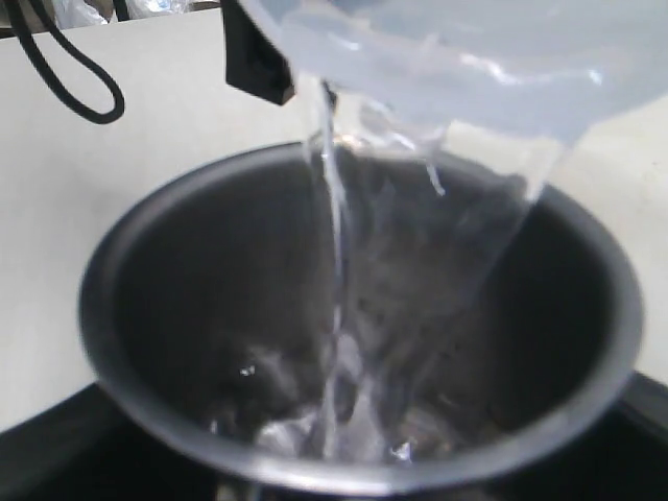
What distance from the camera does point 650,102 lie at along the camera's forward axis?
0.940 ft

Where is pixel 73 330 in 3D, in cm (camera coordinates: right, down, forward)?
(-8.7, 3.4, 17.5)

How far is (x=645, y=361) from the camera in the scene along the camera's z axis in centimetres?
15.5

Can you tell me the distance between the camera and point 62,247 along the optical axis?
0.693 feet

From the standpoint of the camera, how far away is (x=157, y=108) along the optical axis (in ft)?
1.06

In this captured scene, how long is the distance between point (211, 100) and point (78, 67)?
0.13 m

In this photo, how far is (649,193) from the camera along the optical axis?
22.6 cm

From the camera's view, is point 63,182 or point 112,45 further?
point 112,45

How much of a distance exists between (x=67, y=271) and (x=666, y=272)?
0.22 metres

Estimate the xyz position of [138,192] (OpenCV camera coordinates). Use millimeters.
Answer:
(-92, -18, 244)

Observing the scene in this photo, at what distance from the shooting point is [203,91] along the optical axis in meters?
0.34

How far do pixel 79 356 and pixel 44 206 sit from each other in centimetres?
10.2

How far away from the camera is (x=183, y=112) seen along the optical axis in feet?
1.03

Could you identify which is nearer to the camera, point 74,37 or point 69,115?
point 69,115

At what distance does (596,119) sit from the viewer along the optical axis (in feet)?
0.88

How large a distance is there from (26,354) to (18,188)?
0.379ft

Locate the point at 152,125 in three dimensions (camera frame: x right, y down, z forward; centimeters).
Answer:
(-10.5, -6.1, 30.2)

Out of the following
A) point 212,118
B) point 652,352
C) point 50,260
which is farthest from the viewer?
point 212,118

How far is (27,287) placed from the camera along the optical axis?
193 millimetres

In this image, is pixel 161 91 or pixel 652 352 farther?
pixel 161 91

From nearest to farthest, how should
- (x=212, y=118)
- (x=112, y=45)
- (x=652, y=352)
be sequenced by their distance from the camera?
1. (x=652, y=352)
2. (x=212, y=118)
3. (x=112, y=45)

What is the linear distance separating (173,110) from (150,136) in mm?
35

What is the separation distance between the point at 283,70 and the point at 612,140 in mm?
184
